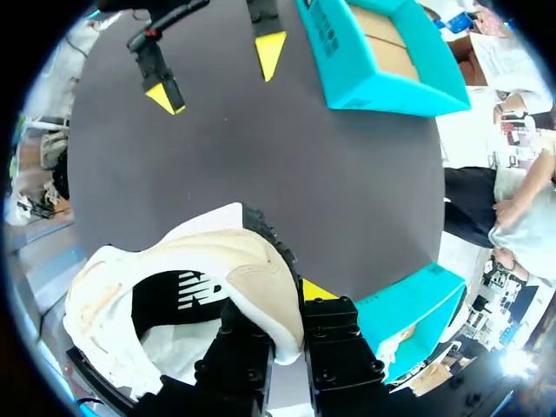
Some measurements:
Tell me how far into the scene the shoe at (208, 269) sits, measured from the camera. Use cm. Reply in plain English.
About 7 centimetres.
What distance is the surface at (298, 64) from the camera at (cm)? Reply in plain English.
I'd say 25 centimetres.
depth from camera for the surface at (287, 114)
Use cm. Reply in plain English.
Close to 27 centimetres.
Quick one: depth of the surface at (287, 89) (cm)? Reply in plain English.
The surface at (287, 89) sits about 26 centimetres away.
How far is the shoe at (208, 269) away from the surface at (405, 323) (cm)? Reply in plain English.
Roughly 37 centimetres in a straight line.
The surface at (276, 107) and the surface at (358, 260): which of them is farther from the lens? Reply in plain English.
Farther: the surface at (358, 260)
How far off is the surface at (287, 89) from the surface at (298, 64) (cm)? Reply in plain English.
The distance is about 6 centimetres.
